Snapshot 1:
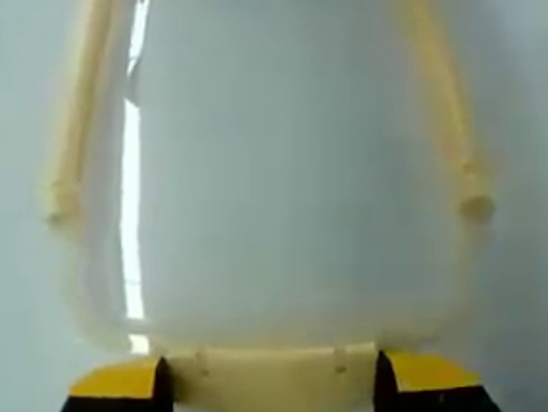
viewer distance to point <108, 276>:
129 millimetres
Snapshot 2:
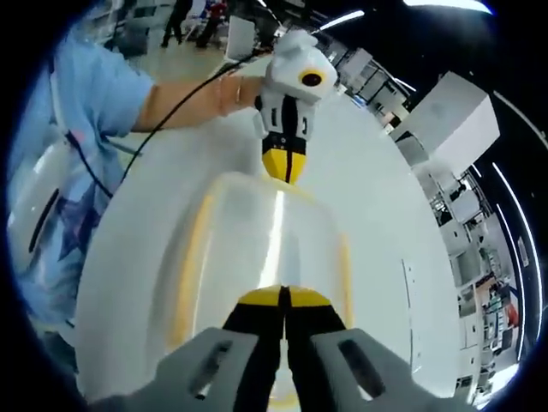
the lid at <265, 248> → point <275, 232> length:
30 millimetres
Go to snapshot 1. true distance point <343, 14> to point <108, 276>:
138 millimetres
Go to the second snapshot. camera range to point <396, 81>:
3638 millimetres
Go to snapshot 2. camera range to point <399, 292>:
299 millimetres
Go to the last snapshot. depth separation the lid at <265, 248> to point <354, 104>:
1011 millimetres
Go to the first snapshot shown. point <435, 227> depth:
133 millimetres
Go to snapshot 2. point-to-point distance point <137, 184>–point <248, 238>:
171 millimetres
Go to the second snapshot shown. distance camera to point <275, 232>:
245 millimetres
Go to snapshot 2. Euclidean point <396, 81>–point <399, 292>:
6102 millimetres
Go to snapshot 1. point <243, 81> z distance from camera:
148 millimetres
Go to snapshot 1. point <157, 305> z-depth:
127 millimetres
